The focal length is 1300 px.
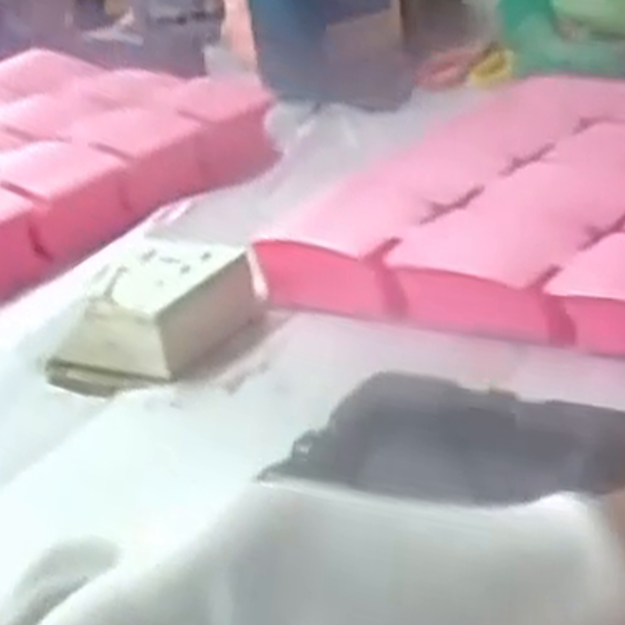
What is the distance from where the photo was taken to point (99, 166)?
935mm

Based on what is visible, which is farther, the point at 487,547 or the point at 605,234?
the point at 605,234

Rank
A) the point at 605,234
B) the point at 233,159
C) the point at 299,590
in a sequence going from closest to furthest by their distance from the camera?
1. the point at 299,590
2. the point at 605,234
3. the point at 233,159

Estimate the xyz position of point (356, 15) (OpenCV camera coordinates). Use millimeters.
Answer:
(41, -272, 1202)

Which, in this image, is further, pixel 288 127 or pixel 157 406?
pixel 288 127

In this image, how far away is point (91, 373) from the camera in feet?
2.392

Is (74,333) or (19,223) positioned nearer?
(74,333)

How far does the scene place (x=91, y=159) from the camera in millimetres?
939

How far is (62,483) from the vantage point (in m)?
0.654

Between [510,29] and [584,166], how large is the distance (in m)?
0.374

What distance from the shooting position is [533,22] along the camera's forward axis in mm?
1092

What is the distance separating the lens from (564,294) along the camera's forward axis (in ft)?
2.084

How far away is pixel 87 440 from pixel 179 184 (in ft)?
1.092

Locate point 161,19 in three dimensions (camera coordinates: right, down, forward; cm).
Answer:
(-16.1, -31.3, 142.0)

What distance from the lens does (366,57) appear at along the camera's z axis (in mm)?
1230

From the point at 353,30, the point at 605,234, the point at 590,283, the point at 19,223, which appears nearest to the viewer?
the point at 590,283

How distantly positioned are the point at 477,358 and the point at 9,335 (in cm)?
28.3

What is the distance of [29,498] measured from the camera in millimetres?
647

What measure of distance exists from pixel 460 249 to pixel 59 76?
1.819ft

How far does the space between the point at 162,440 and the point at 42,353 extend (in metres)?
0.120

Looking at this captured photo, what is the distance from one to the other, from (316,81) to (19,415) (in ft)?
2.131

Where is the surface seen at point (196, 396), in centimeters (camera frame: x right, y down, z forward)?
(-6.0, 4.4, 67.7)

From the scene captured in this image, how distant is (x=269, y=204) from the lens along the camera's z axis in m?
0.873
